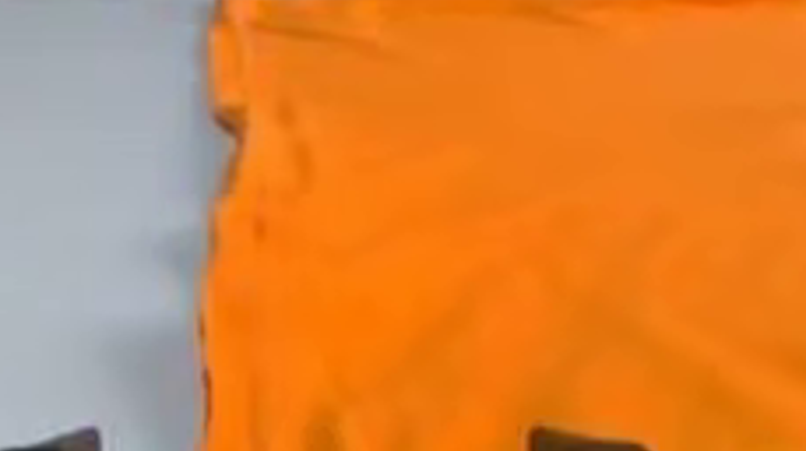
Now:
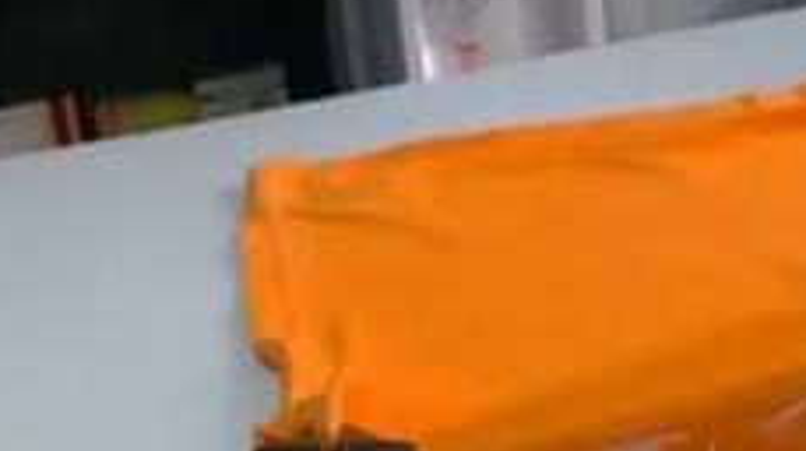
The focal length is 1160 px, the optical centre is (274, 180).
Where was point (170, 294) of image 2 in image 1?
[144, 138]
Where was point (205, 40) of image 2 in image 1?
out of view
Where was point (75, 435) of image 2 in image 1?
[22, 257]
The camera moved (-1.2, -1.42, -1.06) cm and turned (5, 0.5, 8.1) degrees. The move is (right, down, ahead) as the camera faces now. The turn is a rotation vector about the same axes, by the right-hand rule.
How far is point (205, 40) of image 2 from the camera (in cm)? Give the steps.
Match in image 1: out of view, so can't triangulate
Depth ≈ 193.2 cm
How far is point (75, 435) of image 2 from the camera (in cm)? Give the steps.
Match in image 1: (22, 257)
Lens distortion: small
With the camera's turn undone = (22, 257) rotated by (-5, -0.5, -8.1) degrees = (29, 396)
Parallax in x = 29 - 75 = -46 px
Pixels from centre = 29 - 274 = -245 px
Depth = (focal length × move right - pixels from centre × move ahead) / parallax = (1160 × (-1.2) - (-245) × (-1.06)) / (-46) = (-1392 - 259.7) / (-46) = -1651.7 / (-46) = 35.9 cm
